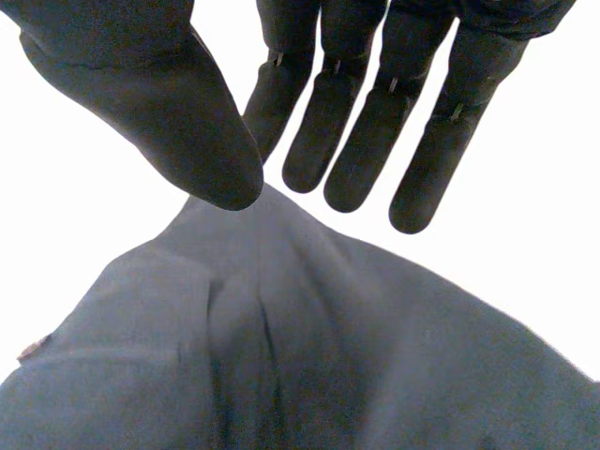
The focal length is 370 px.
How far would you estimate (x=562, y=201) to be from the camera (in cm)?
52.7

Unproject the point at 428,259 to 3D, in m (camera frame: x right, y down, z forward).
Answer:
(0.186, 0.053, 0.521)

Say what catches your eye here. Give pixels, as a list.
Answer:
- cloth [282,328]

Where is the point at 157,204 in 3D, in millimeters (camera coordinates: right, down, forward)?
(-153, -19, 404)

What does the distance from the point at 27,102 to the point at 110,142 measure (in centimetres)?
11.6

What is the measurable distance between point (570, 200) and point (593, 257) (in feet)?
0.28

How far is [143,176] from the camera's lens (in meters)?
0.43

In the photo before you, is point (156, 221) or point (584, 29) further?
point (584, 29)

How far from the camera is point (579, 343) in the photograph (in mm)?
448

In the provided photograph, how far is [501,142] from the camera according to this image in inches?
21.86

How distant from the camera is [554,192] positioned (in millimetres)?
531

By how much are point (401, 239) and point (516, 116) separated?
24.8cm

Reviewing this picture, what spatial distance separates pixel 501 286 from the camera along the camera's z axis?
0.52 metres

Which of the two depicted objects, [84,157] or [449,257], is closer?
[84,157]

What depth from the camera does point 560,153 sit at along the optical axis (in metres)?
0.52

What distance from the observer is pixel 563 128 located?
516 mm

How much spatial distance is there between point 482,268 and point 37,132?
23.86 inches
